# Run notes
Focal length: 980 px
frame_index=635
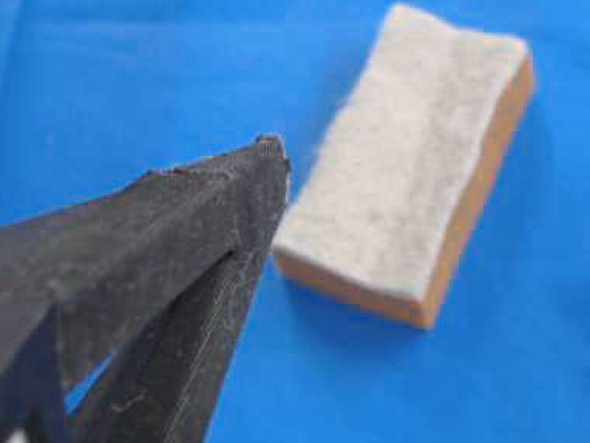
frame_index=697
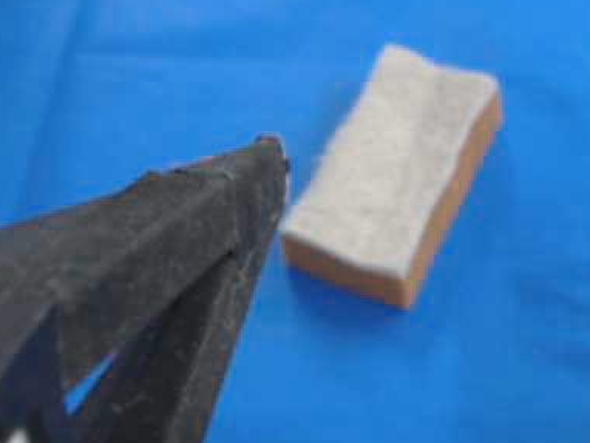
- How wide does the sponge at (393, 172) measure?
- Approximately 6.2 cm.
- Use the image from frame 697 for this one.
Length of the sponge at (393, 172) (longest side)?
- 10.8 cm, roughly.
